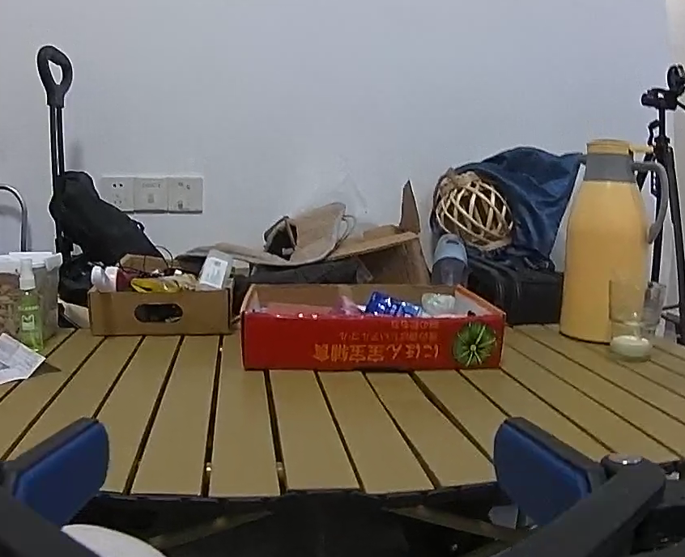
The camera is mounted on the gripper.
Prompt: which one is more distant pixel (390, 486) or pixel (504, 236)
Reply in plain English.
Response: Pixel (504, 236), it's more distant.

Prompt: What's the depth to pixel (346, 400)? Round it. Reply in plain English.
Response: 2ft, roughly.

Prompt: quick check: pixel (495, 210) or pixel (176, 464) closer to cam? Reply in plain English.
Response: Pixel (176, 464) is nearer.

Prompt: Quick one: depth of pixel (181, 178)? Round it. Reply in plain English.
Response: Around 5ft.

